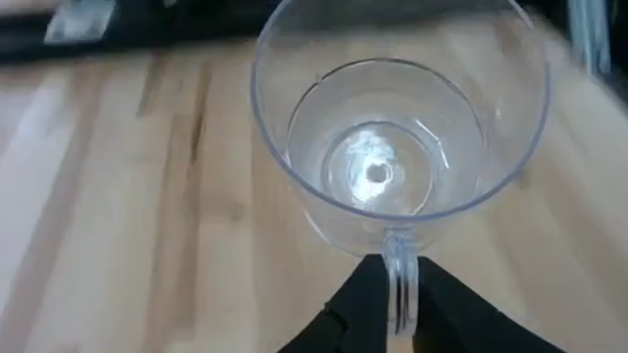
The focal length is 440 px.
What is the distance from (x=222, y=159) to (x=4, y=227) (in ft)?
0.445

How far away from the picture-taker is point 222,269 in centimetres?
24.2

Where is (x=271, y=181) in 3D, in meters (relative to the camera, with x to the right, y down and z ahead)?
(-0.027, 0.003, 0.287)

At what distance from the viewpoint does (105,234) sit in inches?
10.59

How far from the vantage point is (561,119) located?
12.01 inches

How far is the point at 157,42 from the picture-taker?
413mm

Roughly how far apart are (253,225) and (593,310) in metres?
0.190

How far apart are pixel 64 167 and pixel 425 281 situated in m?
0.301

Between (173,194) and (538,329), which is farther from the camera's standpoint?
(173,194)

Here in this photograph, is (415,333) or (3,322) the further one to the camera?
(3,322)

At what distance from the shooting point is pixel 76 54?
1.345 feet

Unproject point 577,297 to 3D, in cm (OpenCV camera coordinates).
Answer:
(13.5, 6.2, 20.7)

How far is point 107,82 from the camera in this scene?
1.277 ft

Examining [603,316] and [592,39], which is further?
[592,39]

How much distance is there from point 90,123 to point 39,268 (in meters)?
0.132

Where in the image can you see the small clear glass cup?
(399, 102)

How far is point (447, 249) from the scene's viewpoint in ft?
0.773

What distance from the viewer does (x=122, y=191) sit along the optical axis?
29.3 centimetres
